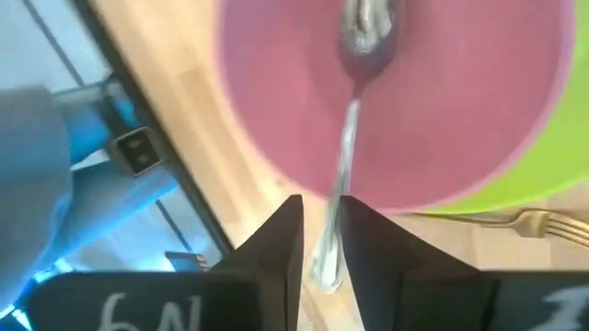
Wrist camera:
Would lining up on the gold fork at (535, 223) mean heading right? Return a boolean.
True
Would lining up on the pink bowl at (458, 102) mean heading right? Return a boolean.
True
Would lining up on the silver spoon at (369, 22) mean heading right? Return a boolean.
True
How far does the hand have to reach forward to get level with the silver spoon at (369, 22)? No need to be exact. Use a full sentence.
Counting only the direction the gripper points, the silver spoon at (369, 22) is ahead of the jaw tips by 90 mm.
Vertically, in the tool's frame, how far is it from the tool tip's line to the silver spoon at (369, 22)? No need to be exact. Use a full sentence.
To line the gripper up with the silver spoon at (369, 22) in its own frame, it must move 72 mm up.
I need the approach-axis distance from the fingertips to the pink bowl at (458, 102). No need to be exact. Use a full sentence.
The forward offset of the pink bowl at (458, 102) from the gripper's fingertips along the tool axis is 57 mm.
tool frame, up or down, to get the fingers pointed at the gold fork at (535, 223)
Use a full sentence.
To aim directly at the gold fork at (535, 223), the end effector must shift, in its own frame, down.
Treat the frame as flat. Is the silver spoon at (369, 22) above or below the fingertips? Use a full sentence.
In the frame, the silver spoon at (369, 22) is above the fingertips.
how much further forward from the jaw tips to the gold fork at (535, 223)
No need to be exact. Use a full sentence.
Along the gripper's pointing direction, the gold fork at (535, 223) lies ahead of the fingertips by 79 mm.
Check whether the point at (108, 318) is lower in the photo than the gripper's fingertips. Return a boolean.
True.
